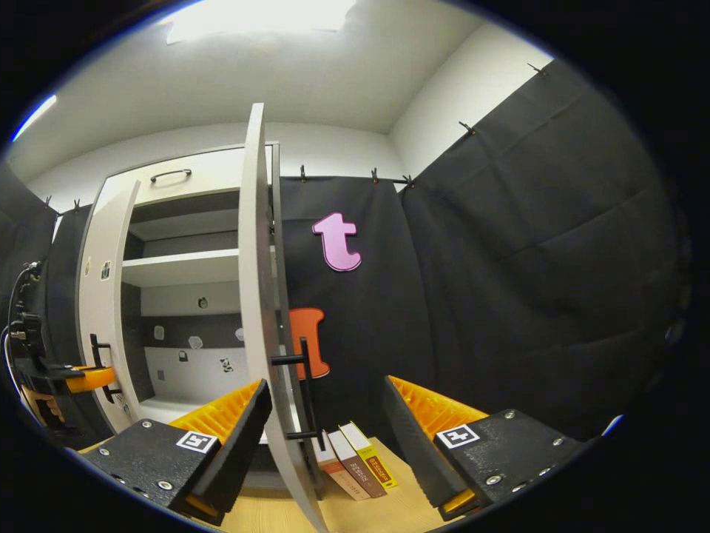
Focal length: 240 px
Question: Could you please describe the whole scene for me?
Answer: A white cabinet with its doors open stands in front of black cloth hung along the walls, with a few books on the wooden surface beside it. Colourful letter shapes are on the cloth, and black and orange gripper fingers reach in from the bottom of the view. Part of another robotic device is visible at the left edge.

Question: Guess how far the point at (441, 303) is from the lens. Give it in centimetres. A rough figure will do.
Answer: 99

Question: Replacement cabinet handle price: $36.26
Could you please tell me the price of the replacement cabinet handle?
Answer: The replacement cabinet handle costs $36.26.

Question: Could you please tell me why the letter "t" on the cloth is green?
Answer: It's actually pink, not green.

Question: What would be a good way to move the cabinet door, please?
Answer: Grip its black handle and swing it gently.

